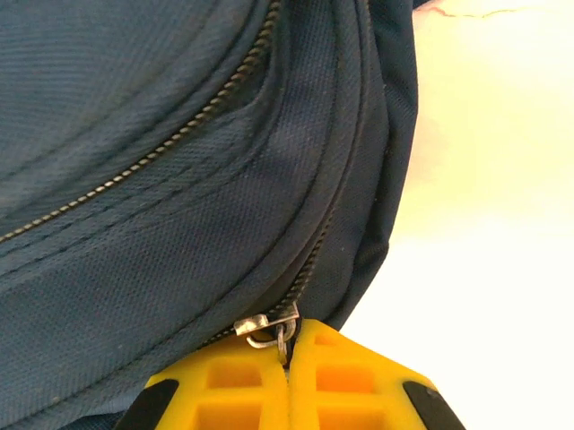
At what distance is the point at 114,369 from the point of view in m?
0.07

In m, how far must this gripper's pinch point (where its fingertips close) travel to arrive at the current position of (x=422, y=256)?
0.11

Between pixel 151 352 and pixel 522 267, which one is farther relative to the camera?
pixel 522 267

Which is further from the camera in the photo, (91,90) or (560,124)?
(560,124)

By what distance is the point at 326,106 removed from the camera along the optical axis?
0.07 m

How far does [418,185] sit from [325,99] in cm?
12.5

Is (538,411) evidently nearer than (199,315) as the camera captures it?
No

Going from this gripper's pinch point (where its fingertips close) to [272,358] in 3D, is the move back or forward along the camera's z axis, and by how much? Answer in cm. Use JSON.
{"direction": "back", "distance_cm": 2.3}

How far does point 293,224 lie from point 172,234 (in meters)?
0.02

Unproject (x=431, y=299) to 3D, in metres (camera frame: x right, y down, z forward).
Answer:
(0.076, 0.045, 0.181)

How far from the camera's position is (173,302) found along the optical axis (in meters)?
0.07

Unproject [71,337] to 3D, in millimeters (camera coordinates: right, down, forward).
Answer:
(-38, 22, 62)

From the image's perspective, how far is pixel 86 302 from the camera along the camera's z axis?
0.06 m

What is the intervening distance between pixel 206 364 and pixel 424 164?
0.15m

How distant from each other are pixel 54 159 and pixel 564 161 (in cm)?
22.1

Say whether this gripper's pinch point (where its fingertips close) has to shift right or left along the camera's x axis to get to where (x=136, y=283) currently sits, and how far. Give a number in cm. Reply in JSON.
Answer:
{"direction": "left", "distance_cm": 2.8}

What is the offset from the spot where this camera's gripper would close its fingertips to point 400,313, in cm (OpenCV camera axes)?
(5.8, 1.8, 8.7)

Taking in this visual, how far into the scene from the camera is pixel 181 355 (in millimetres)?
68

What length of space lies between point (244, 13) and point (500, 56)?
0.18m

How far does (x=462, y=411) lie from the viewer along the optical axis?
0.597 ft

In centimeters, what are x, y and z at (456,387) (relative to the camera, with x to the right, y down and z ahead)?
(9.0, 9.1, 18.2)

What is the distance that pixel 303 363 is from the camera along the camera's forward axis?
0.07 metres

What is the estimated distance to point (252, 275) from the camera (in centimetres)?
7.0

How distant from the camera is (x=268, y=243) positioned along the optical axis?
70mm
